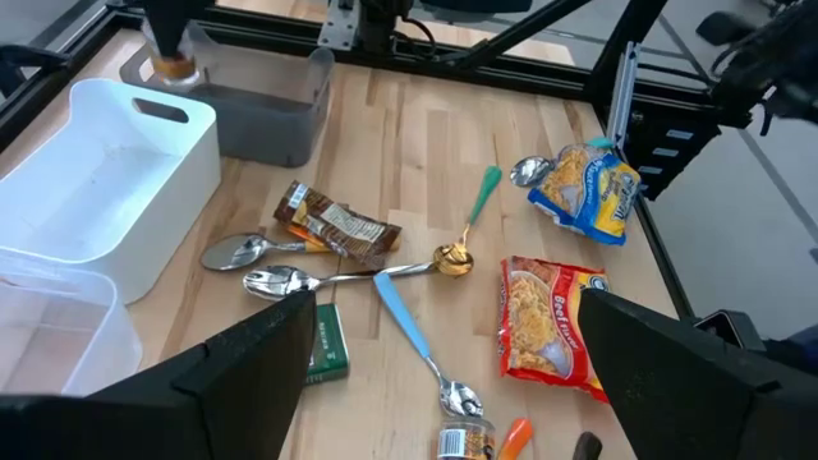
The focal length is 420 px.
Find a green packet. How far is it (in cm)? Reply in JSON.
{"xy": [330, 355], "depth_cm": 32.3}
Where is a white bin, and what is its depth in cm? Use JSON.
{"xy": [106, 193], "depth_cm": 41.4}
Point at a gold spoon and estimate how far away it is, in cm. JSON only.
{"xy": [453, 257], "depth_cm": 42.0}
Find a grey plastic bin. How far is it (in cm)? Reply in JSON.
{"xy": [265, 88], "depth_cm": 55.8}
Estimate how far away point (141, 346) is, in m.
0.330
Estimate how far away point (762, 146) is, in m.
2.291
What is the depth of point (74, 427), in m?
0.040
